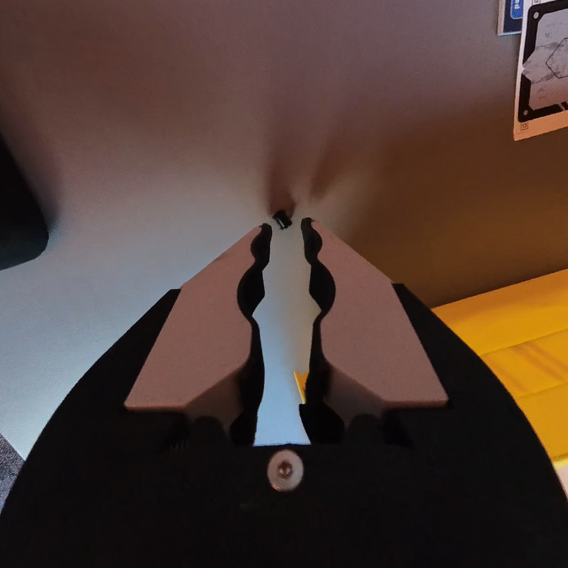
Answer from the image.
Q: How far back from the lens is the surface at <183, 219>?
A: approximately 0.151 m
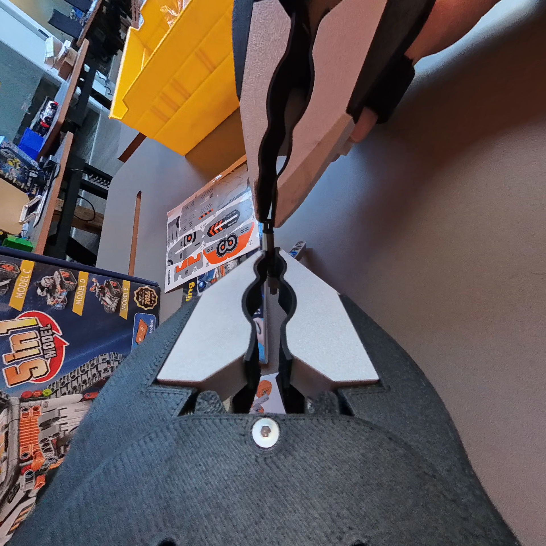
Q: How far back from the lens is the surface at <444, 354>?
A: approximately 0.125 m
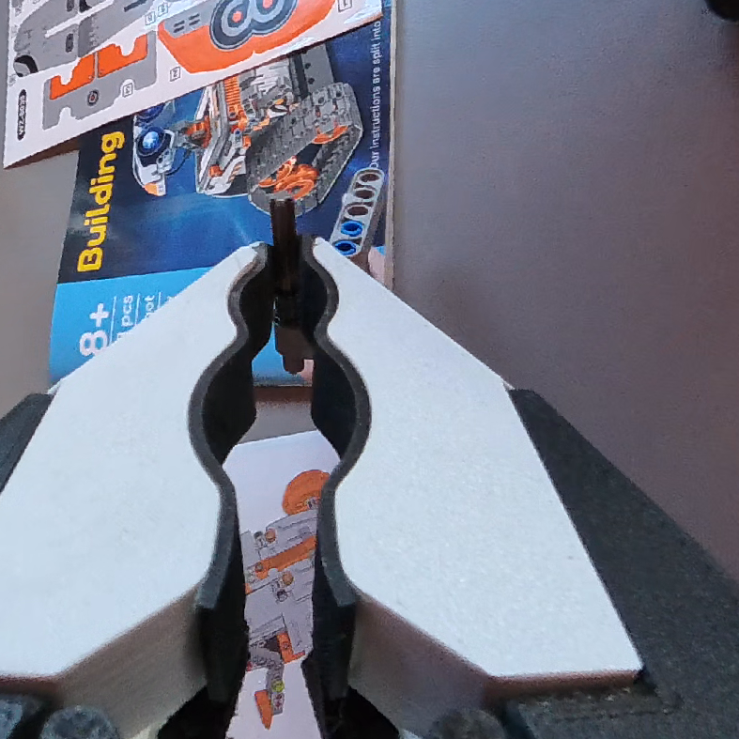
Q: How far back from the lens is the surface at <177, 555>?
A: approximately 0.074 m
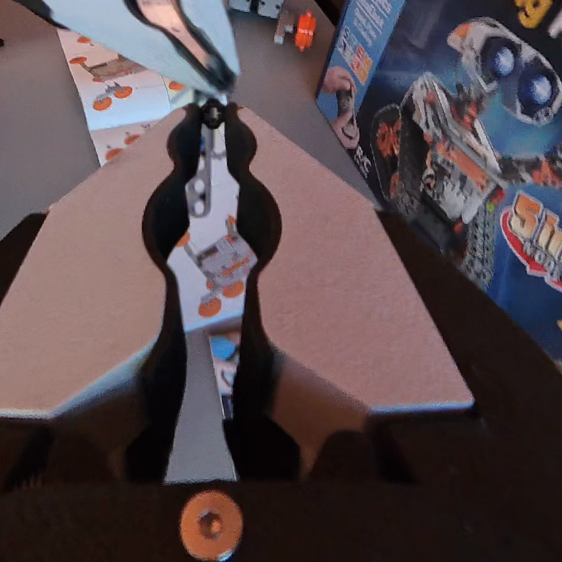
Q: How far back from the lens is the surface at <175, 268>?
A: approximately 0.367 m
